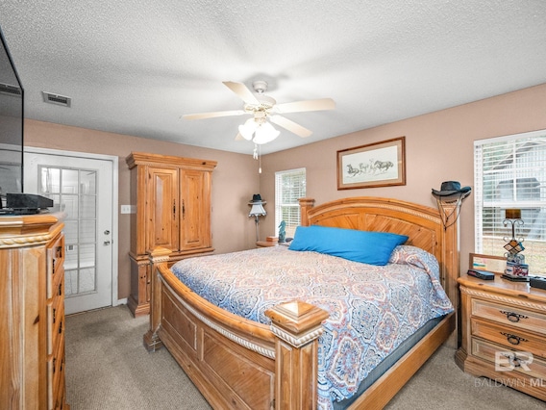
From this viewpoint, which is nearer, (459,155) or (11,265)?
(11,265)

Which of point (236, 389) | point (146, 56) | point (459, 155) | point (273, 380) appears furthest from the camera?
point (459, 155)

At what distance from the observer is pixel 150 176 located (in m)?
3.50

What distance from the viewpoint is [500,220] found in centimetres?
243

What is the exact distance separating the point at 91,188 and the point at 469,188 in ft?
14.7

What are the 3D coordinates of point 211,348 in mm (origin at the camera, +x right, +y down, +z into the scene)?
(-404, 952, 1720)

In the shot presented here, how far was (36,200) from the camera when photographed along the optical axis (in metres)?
0.99

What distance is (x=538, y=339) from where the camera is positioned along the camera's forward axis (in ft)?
6.12

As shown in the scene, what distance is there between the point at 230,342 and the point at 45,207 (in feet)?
3.84

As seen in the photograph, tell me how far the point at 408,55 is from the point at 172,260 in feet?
11.5

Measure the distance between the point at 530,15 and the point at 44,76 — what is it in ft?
10.8

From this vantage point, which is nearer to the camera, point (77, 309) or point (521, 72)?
point (521, 72)

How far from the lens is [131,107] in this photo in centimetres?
271

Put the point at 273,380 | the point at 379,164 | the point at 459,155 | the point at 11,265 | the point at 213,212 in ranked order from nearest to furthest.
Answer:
the point at 11,265
the point at 273,380
the point at 459,155
the point at 379,164
the point at 213,212

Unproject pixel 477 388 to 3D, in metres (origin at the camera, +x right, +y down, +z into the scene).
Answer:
(1.56, 1.40, 1.96)

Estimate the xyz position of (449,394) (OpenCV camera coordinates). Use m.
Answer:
(1.31, 1.40, 1.90)

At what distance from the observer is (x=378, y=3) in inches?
52.3

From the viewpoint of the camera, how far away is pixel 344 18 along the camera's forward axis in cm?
144

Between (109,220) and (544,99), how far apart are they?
4.96 metres

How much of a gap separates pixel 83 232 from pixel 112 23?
115 inches

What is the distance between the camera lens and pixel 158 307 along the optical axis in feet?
8.19

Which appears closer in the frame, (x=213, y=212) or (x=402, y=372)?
(x=402, y=372)

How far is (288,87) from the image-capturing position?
2227mm
